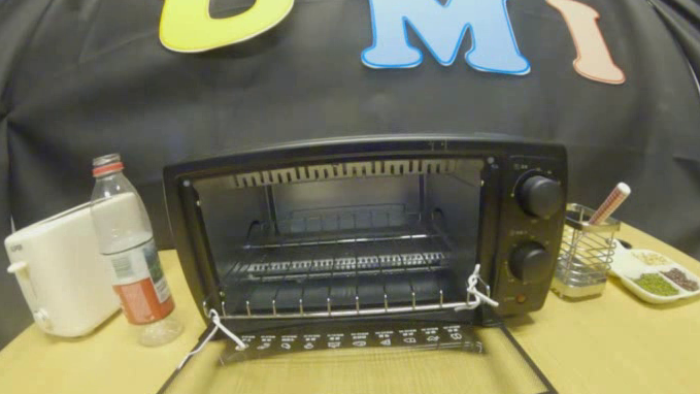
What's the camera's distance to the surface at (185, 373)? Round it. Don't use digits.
Ten inches.
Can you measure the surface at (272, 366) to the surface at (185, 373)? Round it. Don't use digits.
Four inches.
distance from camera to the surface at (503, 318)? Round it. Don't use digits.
Eleven inches.
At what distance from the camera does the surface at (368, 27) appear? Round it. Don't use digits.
Twenty-three inches.
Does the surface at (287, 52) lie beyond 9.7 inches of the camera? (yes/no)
Yes.
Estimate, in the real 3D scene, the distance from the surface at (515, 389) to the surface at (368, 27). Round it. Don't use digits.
Twenty-seven inches.
